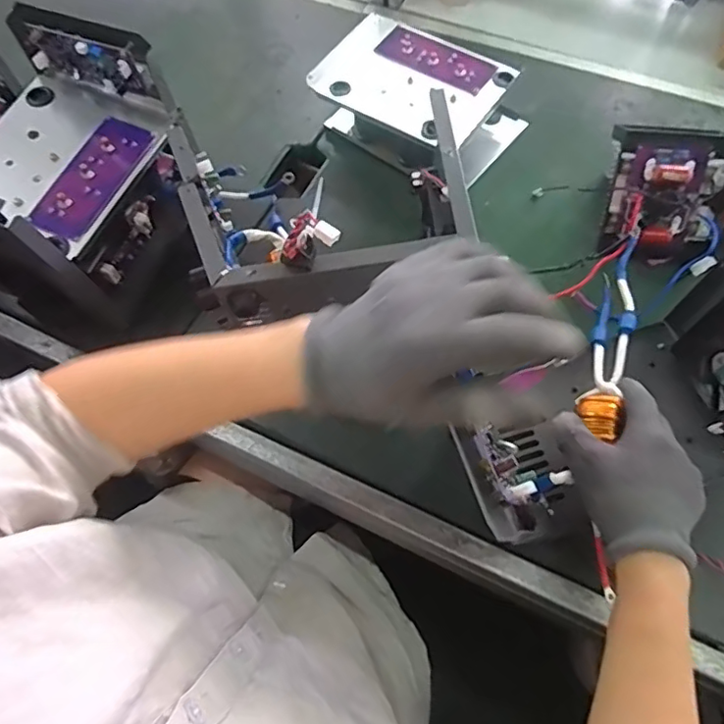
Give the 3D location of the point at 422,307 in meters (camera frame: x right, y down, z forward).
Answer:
(0.030, -0.027, 0.282)

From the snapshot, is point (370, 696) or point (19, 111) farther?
point (19, 111)

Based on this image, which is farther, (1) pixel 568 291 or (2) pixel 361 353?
(1) pixel 568 291

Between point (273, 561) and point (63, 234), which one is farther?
point (273, 561)

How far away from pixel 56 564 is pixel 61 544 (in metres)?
0.013

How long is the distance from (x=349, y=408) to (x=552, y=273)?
330 millimetres

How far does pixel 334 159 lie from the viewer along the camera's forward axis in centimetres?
69.4

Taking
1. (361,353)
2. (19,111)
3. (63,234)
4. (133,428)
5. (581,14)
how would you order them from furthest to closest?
1. (581,14)
2. (19,111)
3. (63,234)
4. (133,428)
5. (361,353)

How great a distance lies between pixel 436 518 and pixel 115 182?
419 mm

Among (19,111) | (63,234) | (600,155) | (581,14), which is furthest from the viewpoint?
(581,14)

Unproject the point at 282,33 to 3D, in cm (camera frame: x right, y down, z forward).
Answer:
(-11.1, -45.7, 77.9)

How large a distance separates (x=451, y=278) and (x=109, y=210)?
357 millimetres

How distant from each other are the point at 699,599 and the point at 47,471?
48.3cm

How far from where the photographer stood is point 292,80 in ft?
2.419

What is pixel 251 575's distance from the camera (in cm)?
53.9

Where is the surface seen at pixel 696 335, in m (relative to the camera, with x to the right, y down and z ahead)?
(0.288, -0.023, 0.483)

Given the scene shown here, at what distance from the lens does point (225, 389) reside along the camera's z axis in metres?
0.359

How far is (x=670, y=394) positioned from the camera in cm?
51.8

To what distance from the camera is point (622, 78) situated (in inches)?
28.29

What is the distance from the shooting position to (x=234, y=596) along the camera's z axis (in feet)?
1.392

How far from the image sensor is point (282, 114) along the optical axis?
714 millimetres

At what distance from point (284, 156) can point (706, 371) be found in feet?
1.683

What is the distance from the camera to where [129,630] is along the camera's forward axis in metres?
0.302
